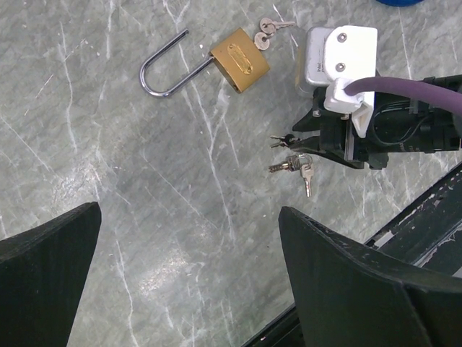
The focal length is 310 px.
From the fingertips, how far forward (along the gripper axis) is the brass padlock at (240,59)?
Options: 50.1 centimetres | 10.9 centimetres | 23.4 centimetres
23.4 centimetres
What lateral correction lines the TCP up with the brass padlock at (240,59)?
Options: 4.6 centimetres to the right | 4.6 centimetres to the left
4.6 centimetres to the right
